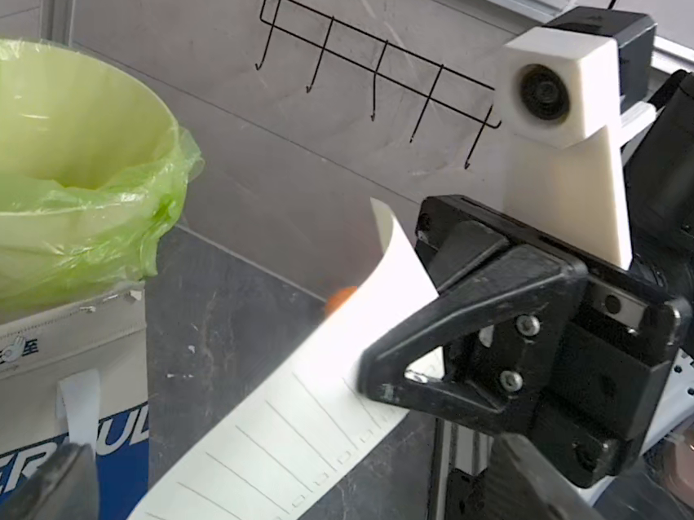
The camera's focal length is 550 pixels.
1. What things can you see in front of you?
I can see a lined bin, a blue-and-white bag, a strip of white paper, a black wire hook rack, and another black gripper with a white camera mount.
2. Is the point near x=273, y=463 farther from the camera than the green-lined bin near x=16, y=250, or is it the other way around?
the green-lined bin
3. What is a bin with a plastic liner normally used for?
It is normally used for collecting rubbish, with the liner keeping it clean and making it easy to empty.
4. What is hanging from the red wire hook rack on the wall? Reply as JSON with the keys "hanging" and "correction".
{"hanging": null, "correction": "The wire hook rack is black, not red, and its hooks are empty."}
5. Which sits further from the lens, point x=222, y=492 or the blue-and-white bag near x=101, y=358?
the blue-and-white bag near x=101, y=358
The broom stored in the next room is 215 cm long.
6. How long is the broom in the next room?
The broom in the next room is 215 cm long.
